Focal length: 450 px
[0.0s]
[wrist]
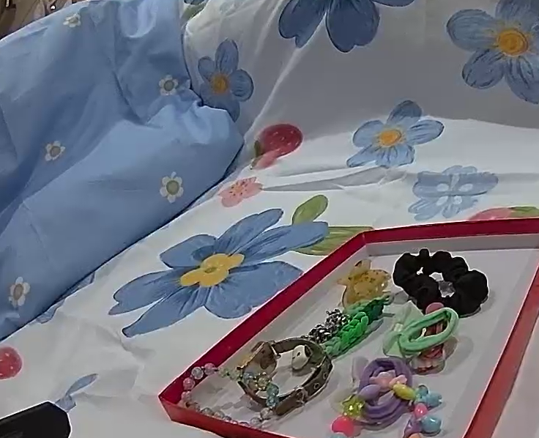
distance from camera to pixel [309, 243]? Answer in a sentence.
That's 525 mm.
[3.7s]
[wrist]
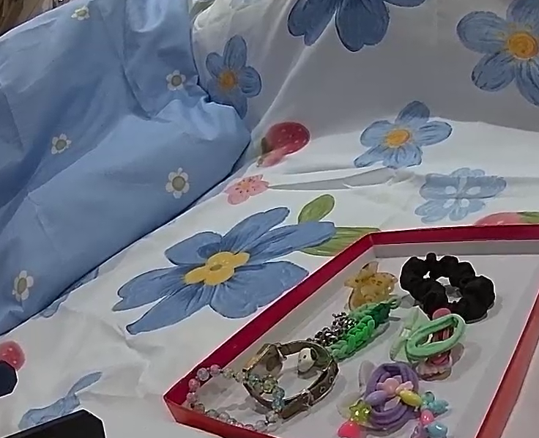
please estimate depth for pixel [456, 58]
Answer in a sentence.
The camera is 581 mm from pixel [456, 58].
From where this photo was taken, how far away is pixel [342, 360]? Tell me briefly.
About 305 mm.
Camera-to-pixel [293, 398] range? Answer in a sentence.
The camera is 266 mm from pixel [293, 398].
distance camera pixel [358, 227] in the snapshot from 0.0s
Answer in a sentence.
I'd say 532 mm.
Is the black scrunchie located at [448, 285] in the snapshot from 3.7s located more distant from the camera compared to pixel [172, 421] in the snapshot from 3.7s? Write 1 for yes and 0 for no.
1
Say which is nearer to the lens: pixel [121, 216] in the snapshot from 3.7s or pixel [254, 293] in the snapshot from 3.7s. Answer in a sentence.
Pixel [254, 293] in the snapshot from 3.7s is closest.
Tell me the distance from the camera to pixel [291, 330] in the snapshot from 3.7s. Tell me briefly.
Roughly 370 mm from the viewpoint.
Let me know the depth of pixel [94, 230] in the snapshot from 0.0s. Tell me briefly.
Depth: 719 mm.
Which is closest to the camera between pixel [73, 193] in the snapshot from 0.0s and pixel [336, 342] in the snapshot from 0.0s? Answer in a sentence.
The nearer one is pixel [336, 342] in the snapshot from 0.0s.
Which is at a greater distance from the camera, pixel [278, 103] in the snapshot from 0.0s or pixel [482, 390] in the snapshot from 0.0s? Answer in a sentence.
The more distant is pixel [278, 103] in the snapshot from 0.0s.
